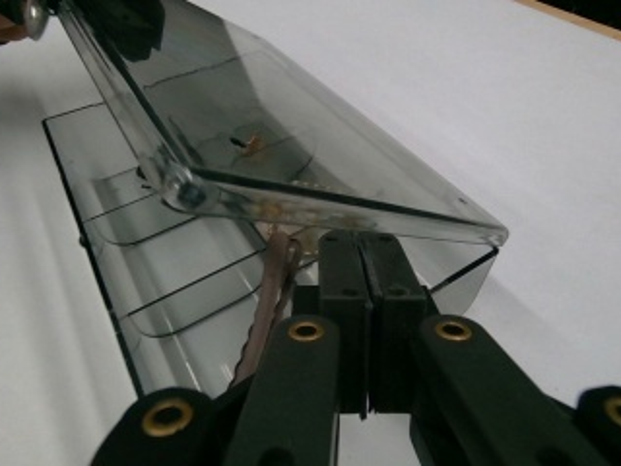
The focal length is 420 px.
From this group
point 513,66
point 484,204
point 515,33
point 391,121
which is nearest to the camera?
point 484,204

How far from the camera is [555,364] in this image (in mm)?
162

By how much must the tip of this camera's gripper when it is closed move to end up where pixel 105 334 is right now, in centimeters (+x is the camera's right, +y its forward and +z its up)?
(-9.7, 6.6, -3.6)

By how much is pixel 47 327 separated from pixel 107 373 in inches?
1.53

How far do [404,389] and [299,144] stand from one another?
187mm

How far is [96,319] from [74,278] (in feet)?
0.091

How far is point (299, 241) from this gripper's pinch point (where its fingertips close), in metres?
0.068

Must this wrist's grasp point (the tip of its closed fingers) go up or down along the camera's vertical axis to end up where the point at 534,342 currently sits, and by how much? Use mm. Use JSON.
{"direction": "down", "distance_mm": 38}

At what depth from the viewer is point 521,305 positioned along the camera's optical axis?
0.180 m

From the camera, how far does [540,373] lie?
160 millimetres

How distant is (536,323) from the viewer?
174 mm

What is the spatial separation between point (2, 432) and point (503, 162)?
267mm

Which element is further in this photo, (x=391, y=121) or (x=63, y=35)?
(x=63, y=35)

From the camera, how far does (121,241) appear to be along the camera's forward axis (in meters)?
0.210

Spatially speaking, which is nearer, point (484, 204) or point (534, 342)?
point (534, 342)

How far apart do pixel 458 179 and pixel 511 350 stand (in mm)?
103

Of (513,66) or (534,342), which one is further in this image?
(513,66)

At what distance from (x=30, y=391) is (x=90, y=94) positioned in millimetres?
224

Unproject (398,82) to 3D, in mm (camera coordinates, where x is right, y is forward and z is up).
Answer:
(65, 307, 110)

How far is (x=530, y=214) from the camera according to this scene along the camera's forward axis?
215 millimetres

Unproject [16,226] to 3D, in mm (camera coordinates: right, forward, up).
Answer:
(-154, 223, 4)

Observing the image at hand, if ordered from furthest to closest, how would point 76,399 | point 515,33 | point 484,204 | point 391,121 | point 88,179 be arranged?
point 515,33 → point 391,121 → point 88,179 → point 484,204 → point 76,399

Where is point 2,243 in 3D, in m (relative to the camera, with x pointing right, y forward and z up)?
(-0.155, 0.215, -0.005)

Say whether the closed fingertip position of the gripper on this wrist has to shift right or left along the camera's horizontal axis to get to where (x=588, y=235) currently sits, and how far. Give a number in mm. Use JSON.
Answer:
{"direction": "right", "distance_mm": 126}

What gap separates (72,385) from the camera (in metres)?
0.164

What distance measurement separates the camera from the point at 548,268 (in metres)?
0.192

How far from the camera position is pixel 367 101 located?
291mm
